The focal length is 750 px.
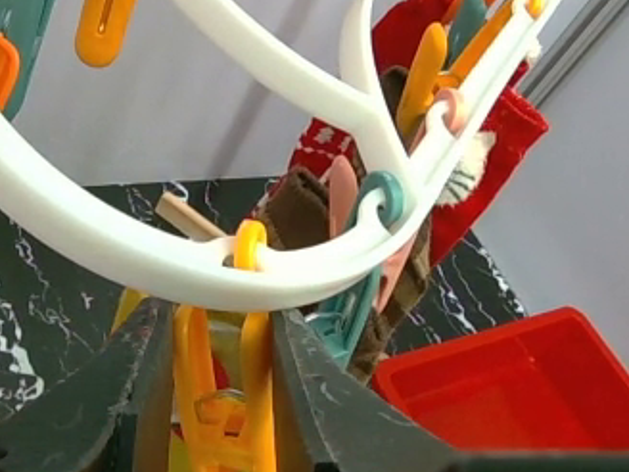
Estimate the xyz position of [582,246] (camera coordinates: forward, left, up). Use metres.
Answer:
(0.908, -0.310, -0.012)

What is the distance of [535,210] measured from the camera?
3.124ft

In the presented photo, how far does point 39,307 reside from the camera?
0.618 m

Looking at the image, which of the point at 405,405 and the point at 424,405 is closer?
the point at 405,405

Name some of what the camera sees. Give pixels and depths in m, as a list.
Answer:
- orange peg (225, 423): 0.163 m

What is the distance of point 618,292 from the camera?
87.7 cm

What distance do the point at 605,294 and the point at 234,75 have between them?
1.636 feet

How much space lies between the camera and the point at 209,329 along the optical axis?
0.152 m

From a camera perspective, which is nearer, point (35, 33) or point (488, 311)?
point (35, 33)

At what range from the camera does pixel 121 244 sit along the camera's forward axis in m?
0.120

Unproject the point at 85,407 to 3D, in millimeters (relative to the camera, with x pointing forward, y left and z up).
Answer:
(87, 27, -20)

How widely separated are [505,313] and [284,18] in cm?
43.2

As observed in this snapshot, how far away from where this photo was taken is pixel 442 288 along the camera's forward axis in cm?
86.2

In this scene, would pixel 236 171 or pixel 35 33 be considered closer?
pixel 35 33

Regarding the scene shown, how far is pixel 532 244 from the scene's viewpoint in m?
0.960

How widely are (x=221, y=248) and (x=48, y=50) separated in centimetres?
50.9

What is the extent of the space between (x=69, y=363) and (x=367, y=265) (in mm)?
503

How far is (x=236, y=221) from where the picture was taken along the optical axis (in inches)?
30.94
